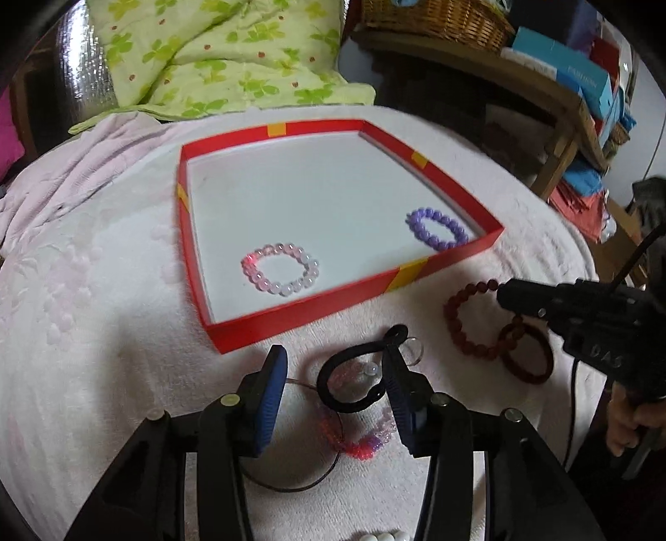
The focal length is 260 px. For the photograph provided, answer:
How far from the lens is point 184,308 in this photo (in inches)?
6.03

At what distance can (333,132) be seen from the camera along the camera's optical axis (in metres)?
0.34

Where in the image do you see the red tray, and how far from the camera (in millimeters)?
(299, 316), 140 millimeters

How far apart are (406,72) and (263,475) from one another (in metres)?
1.23

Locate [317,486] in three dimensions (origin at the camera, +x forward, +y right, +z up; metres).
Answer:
(0.095, -0.008, -0.108)

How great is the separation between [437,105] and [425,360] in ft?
3.25

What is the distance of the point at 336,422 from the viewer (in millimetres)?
119

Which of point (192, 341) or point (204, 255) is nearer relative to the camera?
point (192, 341)

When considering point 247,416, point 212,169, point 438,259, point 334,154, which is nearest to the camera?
point 247,416

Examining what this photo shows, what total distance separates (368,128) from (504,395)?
372 millimetres

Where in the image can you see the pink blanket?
(82,333)

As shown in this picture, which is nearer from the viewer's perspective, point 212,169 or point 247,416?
point 247,416

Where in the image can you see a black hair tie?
(354, 383)

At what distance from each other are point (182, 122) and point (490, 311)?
1.911ft

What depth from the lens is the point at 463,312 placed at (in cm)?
17.3

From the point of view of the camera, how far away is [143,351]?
0.420 feet

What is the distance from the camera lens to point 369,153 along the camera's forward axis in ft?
1.03

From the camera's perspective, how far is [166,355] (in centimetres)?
13.0

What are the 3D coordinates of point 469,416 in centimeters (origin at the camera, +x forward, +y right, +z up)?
(6.1, 4.2, -4.4)

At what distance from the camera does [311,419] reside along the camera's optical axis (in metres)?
0.12
